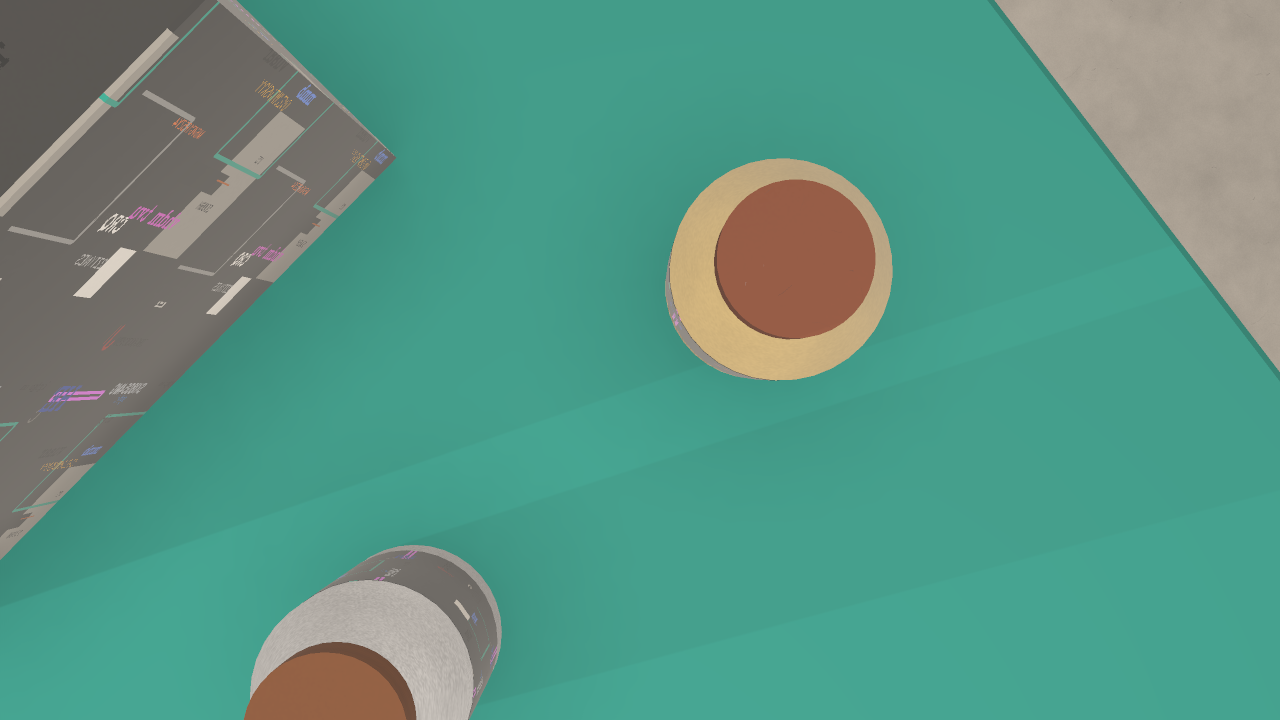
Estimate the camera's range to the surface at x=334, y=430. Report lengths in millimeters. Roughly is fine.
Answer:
464 mm
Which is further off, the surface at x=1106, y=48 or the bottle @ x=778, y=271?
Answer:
the surface at x=1106, y=48
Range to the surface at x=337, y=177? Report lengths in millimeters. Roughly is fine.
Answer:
426 mm
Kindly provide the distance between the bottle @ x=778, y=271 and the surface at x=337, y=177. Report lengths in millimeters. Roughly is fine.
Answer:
127 mm
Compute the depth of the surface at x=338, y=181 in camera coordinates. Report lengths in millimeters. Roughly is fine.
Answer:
430 mm
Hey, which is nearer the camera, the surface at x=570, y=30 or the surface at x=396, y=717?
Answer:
the surface at x=396, y=717
